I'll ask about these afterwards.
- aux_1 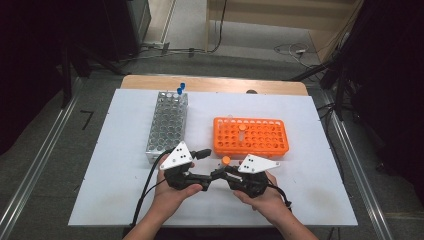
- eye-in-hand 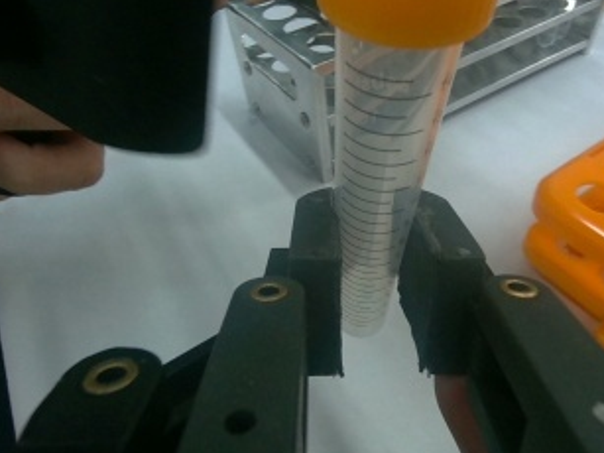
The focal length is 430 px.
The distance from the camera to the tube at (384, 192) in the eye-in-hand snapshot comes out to 75 millimeters.
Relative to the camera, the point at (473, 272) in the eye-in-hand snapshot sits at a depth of 74 millimeters.
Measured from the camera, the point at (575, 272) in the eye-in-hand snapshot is 162 millimeters away.
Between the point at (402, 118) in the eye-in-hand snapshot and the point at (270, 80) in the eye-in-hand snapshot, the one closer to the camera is the point at (402, 118) in the eye-in-hand snapshot.
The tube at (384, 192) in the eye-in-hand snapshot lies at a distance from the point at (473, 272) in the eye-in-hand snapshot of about 22 millimeters.
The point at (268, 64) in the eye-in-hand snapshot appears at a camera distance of 250 millimeters.
